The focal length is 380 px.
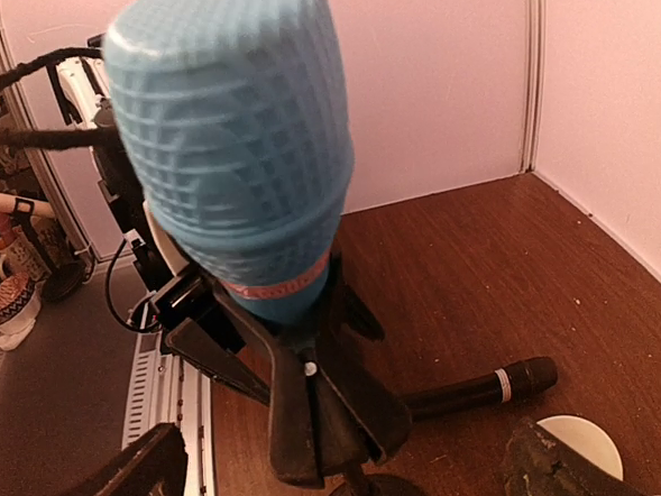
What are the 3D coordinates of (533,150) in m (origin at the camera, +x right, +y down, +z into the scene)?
(0.473, -0.226, 0.782)

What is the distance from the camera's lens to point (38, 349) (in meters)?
0.538

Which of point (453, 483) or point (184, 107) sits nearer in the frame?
point (184, 107)

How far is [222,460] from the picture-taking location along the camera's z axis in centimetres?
37.7

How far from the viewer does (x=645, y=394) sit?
0.334m

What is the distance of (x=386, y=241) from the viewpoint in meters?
0.651

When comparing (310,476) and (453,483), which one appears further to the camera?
(453,483)

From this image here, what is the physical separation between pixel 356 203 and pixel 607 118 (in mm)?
537

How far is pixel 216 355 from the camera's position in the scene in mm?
179

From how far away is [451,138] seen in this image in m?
0.753

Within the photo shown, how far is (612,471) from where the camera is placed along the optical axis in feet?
0.787

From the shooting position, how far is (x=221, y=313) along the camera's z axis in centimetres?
19.3

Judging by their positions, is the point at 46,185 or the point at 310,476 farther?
the point at 46,185

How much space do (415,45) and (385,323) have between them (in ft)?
1.644

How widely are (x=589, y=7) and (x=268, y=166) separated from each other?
2.468ft

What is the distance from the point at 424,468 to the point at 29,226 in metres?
0.776

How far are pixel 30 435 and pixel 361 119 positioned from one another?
0.789 meters

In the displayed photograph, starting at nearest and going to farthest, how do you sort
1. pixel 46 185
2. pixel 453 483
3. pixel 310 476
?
pixel 310 476, pixel 453 483, pixel 46 185

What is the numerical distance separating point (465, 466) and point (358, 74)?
2.074ft

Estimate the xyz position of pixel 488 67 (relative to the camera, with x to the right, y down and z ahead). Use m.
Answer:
(0.323, -0.369, 0.674)

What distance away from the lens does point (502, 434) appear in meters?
0.352

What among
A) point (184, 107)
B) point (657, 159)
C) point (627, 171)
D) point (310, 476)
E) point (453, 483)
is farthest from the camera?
point (627, 171)

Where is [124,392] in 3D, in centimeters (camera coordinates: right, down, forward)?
(-29.4, 20.4, 46.0)
